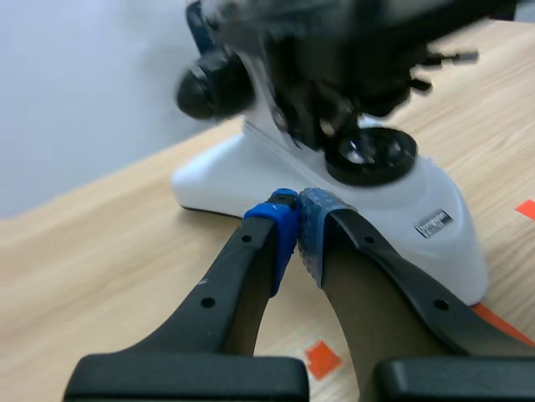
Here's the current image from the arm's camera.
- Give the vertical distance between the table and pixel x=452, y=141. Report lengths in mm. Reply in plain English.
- Measured up from the table, pixel x=452, y=141 is at 0 millimeters.
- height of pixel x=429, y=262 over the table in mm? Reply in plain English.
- Pixel x=429, y=262 is 45 millimeters above the table.
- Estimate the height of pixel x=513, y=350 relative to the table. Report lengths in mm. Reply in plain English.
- Relative to the table, the height of pixel x=513, y=350 is 156 millimeters.
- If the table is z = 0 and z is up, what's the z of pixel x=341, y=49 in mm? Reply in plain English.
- Measured up from the table, pixel x=341, y=49 is at 179 millimeters.
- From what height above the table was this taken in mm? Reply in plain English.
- The lens's height over the table is 218 millimeters.
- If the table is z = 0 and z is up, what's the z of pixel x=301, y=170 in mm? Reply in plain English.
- Measured up from the table, pixel x=301, y=170 is at 67 millimeters.
